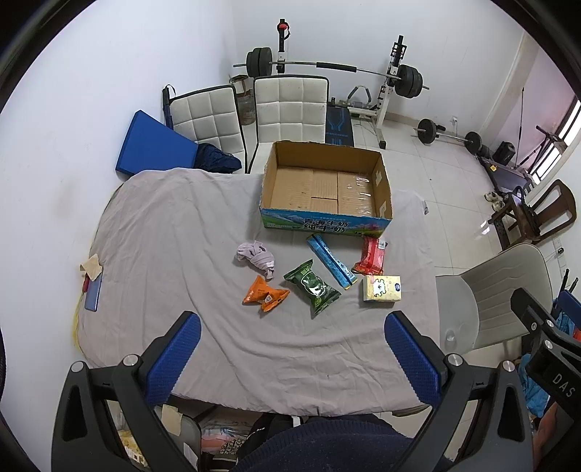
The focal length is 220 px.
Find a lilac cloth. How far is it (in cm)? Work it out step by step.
Pixel: (255, 251)
Edge pixels: (240, 244), (274, 268)
Size in pixels = √((274 − 240)² + (268 − 244)²) = 42 px
Real size ≈ 9.4 cm
Depth = focal length × real size ÷ size in pixels = 220 × 9.4 ÷ 42 = 49.2 cm
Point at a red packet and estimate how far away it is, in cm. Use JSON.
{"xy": [370, 264], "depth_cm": 48.5}
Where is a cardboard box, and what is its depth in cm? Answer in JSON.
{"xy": [315, 186], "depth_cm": 57.9}
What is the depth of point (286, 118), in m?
0.994
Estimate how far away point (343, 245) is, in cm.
51.3
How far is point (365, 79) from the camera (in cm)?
156.5
